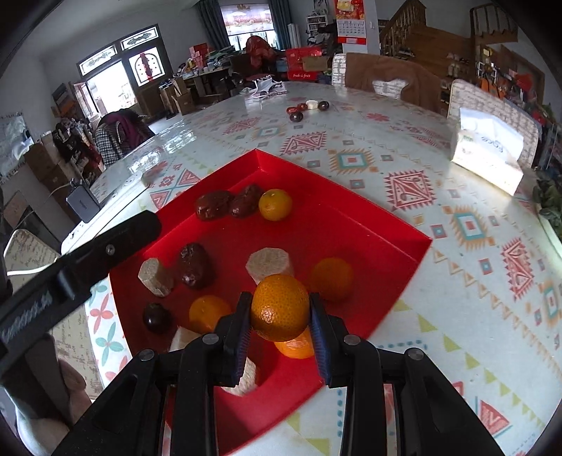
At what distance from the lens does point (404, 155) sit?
0.274 m

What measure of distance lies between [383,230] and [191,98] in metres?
4.467

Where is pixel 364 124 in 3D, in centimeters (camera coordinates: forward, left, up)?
(35.4, -17.1, 23.1)

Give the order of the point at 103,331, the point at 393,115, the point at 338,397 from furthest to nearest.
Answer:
1. the point at 393,115
2. the point at 103,331
3. the point at 338,397

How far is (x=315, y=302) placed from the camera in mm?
106

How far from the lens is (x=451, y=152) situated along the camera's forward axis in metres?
0.258

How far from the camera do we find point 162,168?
1.222 feet

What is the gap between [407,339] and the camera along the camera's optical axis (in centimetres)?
13.2

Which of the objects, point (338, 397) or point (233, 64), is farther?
point (233, 64)

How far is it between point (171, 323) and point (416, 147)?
0.425 meters

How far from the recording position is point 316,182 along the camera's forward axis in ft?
0.708

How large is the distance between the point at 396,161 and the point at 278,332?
29.2cm

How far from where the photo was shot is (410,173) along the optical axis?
24.7 centimetres

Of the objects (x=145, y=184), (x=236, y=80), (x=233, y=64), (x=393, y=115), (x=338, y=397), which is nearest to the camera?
(x=338, y=397)

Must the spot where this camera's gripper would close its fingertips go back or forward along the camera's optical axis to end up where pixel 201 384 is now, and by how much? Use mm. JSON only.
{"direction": "back", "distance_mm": 77}

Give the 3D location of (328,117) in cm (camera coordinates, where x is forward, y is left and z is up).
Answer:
(39.2, -10.8, 26.4)

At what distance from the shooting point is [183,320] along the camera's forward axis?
0.554ft

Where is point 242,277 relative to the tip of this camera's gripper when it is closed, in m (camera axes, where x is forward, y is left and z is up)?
(0.059, 0.032, 0.005)

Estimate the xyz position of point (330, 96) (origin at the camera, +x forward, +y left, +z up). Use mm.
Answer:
(501, -151, 416)

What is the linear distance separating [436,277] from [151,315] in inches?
10.01

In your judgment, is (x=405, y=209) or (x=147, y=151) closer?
(x=405, y=209)

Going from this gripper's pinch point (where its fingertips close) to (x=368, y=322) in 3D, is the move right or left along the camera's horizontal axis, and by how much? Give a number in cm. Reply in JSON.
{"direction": "right", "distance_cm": 6.8}

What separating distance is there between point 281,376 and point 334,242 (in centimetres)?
12.5

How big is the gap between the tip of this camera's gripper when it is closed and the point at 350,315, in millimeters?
63

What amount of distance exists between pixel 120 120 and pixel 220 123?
82.3cm

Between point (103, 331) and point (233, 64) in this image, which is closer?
point (103, 331)

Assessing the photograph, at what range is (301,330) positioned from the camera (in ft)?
0.330
